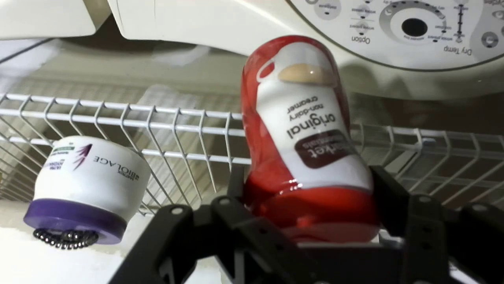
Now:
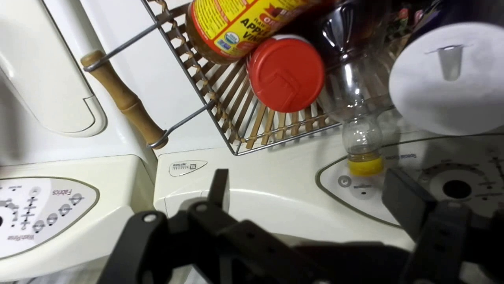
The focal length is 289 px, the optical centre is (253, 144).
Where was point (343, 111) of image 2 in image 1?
out of view
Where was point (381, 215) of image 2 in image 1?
[336, 37]
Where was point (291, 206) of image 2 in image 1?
[252, 15]
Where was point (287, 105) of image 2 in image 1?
out of view
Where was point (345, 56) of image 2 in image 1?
out of view
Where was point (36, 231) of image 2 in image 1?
out of view
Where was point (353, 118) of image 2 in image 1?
out of view
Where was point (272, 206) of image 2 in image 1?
[232, 12]
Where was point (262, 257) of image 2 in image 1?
on the gripper
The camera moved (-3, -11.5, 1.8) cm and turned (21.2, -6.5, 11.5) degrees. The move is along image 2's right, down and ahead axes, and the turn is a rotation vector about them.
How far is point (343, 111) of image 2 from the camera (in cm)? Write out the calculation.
Same point in image 1: out of view, so can't triangulate
Depth by eye ~ 30.5 cm
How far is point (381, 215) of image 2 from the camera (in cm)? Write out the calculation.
Same point in image 1: (336, 37)
Lens distortion: small
Without the rotation = (336, 37) rotated by (-21.2, 6.5, -11.5) degrees = (353, 129)
Shift in y = 129 - 215 = -86 px
Pixels from centre = 129 - 144 = -15 px
Depth = (focal length * move down - pixels from centre * move ahead) / shift = (289 * (-11.5) - (-15) * 1.8) / (-86) = (-3323.5 - (-27)) / (-86) = -3296.5 / (-86) = 38.3 cm
